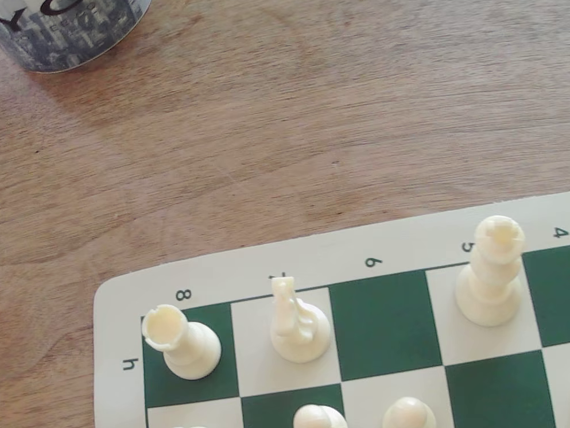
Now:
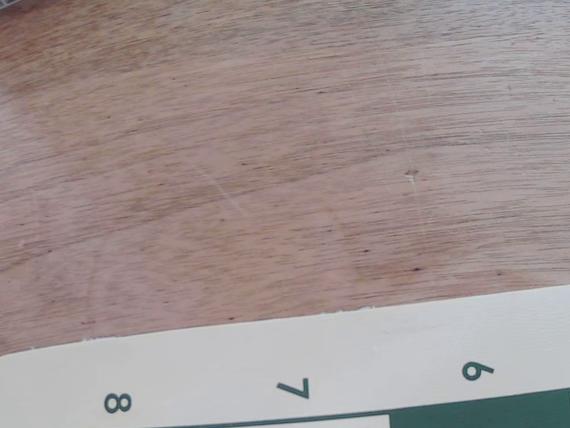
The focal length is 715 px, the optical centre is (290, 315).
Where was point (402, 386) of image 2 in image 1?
[334, 272]
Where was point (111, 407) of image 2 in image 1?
[180, 297]
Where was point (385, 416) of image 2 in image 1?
[326, 288]
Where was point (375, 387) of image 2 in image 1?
[320, 273]
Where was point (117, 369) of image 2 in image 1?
[181, 277]
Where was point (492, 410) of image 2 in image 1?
[381, 281]
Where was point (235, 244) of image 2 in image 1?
[242, 207]
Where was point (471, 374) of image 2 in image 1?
[370, 264]
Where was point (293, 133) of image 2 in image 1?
[269, 145]
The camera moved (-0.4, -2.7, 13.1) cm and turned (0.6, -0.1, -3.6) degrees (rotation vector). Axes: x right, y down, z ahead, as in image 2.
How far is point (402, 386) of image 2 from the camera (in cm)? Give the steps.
In image 1: (334, 272)
Lens distortion: small
With the camera's turn undone = (334, 272) rotated by (-0.6, 0.1, 3.6) degrees = (338, 282)
Parallax in y = 282 - 386 = -104 px
Pixels from centre = 282 - 315 = -33 px
Depth = (focal length * move down - pixels from centre * move ahead) / parallax = (715 * (-2.7) - (-33) * 13.1) / (-104) = (-1930.5 - (-432.3)) / (-104) = -1498.2 / (-104) = 14.4 cm
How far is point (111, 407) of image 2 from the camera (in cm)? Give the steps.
In image 1: (180, 297)
Lens distortion: too large to triangulate
Depth by eye ~ 14.7 cm
